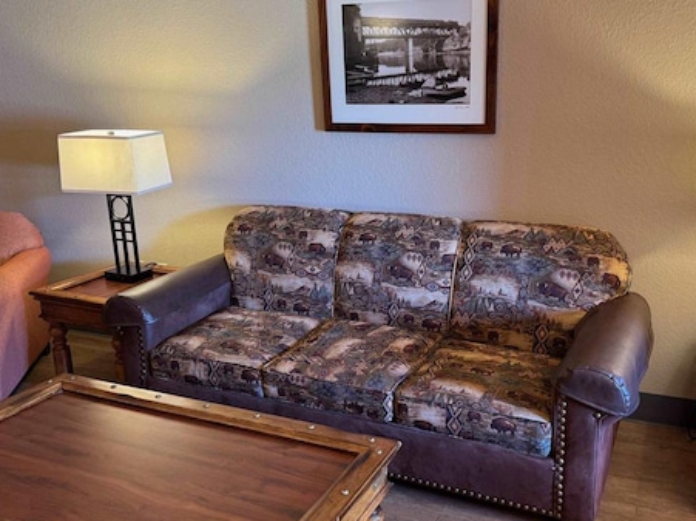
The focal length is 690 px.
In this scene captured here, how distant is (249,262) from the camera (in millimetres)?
3172

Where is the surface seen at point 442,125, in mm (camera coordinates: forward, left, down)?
(2941, -403, -575)

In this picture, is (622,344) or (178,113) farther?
(178,113)

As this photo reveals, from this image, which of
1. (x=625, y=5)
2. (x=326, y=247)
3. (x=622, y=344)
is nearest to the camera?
(x=622, y=344)

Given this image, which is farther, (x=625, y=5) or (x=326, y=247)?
(x=326, y=247)

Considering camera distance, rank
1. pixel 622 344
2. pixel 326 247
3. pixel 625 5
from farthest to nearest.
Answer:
pixel 326 247
pixel 625 5
pixel 622 344

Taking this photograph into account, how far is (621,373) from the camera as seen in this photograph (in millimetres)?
1948

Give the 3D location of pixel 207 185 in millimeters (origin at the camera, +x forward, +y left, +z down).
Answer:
(3565, 704, -377)

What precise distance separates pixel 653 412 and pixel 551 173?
111 centimetres

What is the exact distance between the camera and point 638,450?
8.68 feet

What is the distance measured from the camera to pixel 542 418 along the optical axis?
2101 millimetres

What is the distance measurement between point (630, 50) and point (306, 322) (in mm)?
1675

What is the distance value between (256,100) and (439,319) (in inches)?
54.4

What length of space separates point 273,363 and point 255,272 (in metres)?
0.68

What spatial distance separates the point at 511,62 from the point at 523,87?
0.11m

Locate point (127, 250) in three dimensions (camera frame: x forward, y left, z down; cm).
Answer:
(349, 108, -5)

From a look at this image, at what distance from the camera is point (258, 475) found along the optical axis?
5.73 ft

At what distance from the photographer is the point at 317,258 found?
3.03m

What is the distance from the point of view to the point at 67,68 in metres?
3.75

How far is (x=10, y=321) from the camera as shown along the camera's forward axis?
319cm

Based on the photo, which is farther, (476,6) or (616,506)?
(476,6)

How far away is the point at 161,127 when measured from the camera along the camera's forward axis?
360 cm

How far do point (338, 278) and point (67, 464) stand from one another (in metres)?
1.39
